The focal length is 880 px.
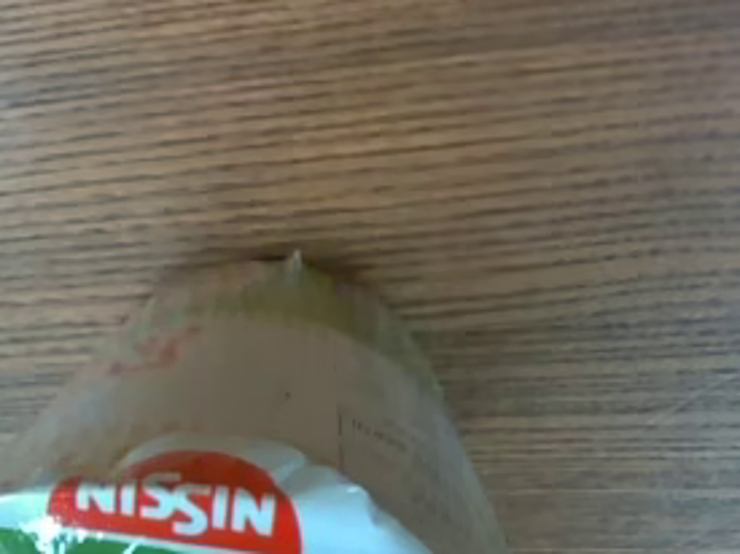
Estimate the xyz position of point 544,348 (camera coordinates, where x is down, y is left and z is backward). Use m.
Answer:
(0.014, -0.033, -0.181)

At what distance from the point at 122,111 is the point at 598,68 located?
8.6cm

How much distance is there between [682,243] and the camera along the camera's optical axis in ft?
0.578

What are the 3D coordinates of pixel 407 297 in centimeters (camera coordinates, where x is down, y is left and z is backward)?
(0.4, -0.7, -17.6)

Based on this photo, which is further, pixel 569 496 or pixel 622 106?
pixel 569 496

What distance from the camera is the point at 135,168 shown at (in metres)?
0.165

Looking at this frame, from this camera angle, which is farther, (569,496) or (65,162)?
(569,496)

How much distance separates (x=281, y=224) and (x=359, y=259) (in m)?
0.017

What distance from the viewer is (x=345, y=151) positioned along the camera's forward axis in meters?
0.167

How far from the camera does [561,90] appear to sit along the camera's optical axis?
0.548ft

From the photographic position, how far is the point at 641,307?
0.179 metres

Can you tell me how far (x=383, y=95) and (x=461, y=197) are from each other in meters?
0.024

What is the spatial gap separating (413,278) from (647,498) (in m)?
0.068

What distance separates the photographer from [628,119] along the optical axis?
16.9 cm

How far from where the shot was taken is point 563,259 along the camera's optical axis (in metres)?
0.176

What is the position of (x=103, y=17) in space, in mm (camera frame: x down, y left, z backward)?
(-48, 49, -157)

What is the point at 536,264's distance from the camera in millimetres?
176

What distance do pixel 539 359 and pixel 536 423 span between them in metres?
0.014

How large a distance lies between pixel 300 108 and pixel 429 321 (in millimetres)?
49

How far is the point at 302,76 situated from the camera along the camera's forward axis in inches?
6.41
